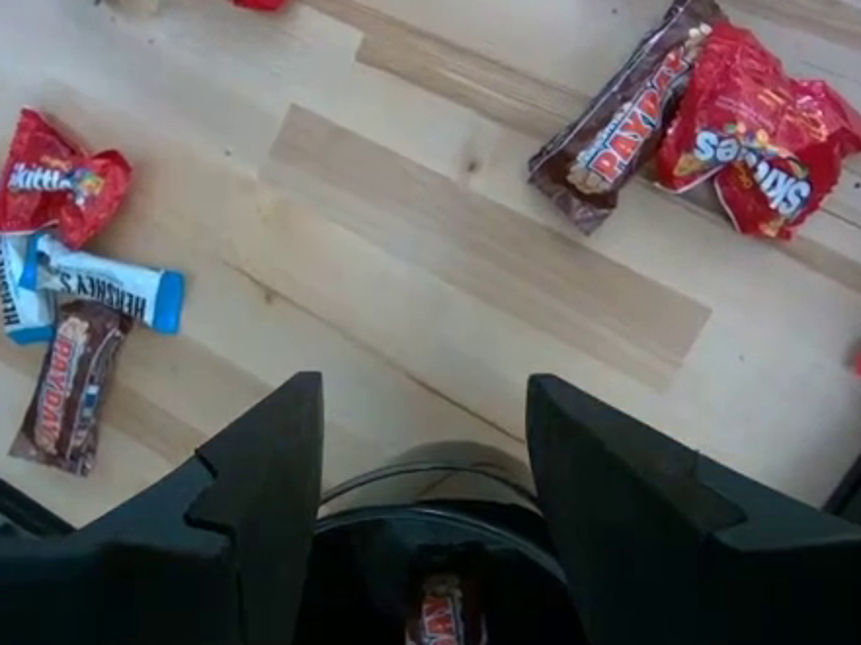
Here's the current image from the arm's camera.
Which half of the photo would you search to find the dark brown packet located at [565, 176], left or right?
Right.
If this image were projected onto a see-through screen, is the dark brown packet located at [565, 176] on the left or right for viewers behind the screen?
Left.
